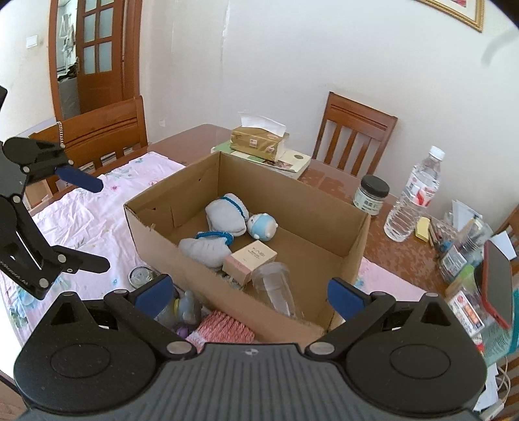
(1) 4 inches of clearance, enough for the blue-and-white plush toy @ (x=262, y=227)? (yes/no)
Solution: yes
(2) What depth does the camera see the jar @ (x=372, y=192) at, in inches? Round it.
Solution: 19 inches
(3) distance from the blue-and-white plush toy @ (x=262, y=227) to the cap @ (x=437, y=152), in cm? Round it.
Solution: 37 centimeters
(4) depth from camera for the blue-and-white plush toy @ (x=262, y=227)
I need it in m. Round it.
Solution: 0.39 meters
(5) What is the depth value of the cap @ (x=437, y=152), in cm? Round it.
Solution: 34 centimeters
